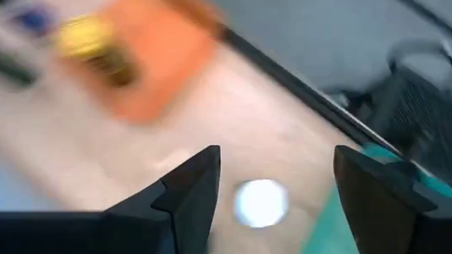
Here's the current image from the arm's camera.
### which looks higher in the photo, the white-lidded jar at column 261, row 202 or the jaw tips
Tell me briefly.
The jaw tips are higher in the photo.

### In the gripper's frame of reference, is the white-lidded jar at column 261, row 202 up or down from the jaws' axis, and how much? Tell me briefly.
Estimate: 12.4 centimeters down.

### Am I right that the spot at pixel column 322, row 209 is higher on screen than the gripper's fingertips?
No.

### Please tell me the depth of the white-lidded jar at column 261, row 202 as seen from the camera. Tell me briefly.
26.6 centimeters from the camera.

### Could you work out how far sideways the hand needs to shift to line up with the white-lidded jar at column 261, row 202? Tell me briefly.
Around 0.1 centimeters to the left.

